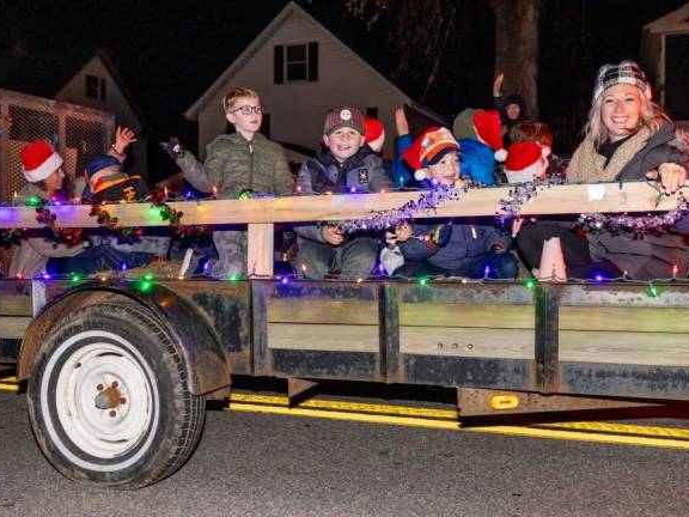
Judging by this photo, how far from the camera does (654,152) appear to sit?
3.90m

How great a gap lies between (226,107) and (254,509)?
321cm

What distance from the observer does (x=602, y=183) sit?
10.5 ft

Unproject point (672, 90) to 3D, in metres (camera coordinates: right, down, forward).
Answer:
(9.64, -4.93, 23.65)

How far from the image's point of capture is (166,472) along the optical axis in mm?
3734

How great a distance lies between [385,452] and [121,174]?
2.80 m

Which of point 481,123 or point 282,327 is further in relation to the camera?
point 481,123

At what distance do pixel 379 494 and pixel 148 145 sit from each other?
38.3m

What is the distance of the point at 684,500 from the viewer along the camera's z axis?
12.0 feet

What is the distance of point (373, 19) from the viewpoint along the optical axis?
16023 millimetres

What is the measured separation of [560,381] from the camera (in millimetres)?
3238

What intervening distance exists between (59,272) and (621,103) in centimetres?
386

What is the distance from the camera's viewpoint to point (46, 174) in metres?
6.00

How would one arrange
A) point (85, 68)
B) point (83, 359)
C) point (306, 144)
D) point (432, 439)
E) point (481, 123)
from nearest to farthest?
point (83, 359) → point (432, 439) → point (481, 123) → point (306, 144) → point (85, 68)

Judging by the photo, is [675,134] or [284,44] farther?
[284,44]

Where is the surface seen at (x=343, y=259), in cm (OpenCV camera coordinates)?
(0, 0, 504)

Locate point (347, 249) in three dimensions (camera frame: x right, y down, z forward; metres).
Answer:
(0.02, -0.06, 5.05)

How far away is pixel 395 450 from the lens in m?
4.44

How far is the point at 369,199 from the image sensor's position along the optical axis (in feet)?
11.8

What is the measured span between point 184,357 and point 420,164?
86.3 inches

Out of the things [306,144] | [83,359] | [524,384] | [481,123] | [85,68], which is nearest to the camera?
[524,384]

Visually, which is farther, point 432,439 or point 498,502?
point 432,439

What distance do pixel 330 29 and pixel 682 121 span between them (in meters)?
12.4
